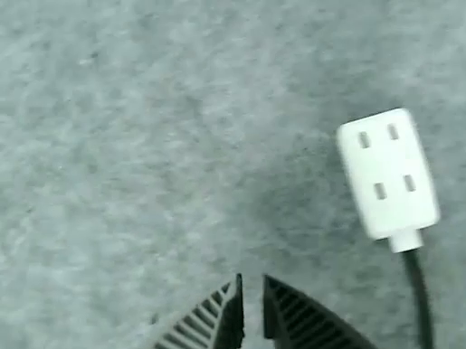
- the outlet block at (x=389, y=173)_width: 3 centimetres
